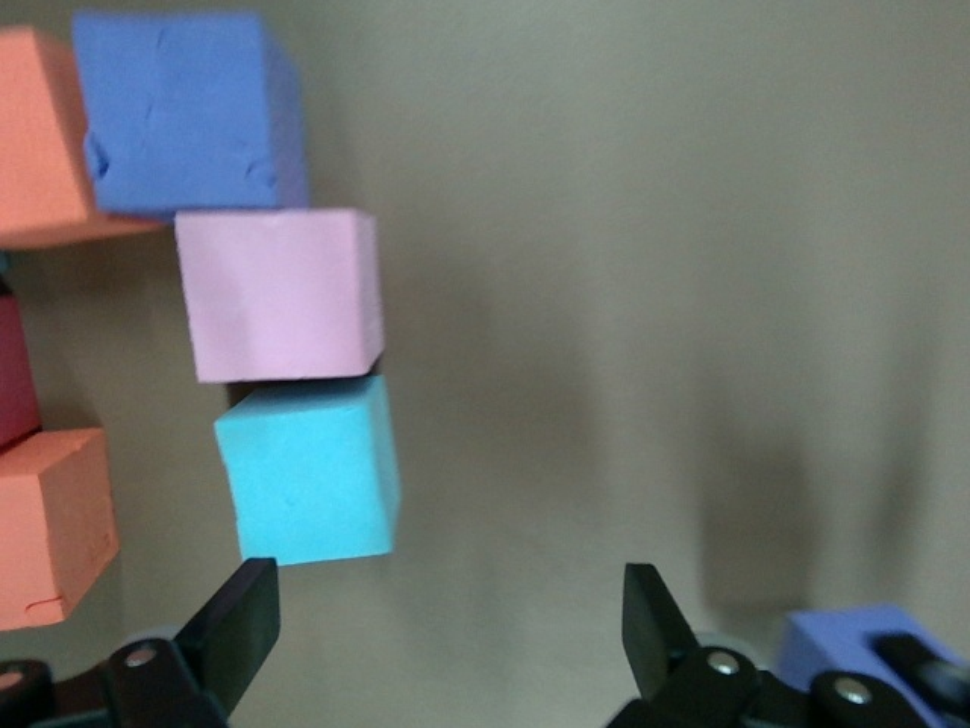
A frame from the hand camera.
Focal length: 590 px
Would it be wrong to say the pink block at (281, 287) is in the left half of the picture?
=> no
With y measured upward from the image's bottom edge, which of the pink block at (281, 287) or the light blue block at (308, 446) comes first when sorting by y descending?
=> the pink block
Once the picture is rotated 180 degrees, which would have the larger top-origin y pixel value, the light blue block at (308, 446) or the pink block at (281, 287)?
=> the pink block
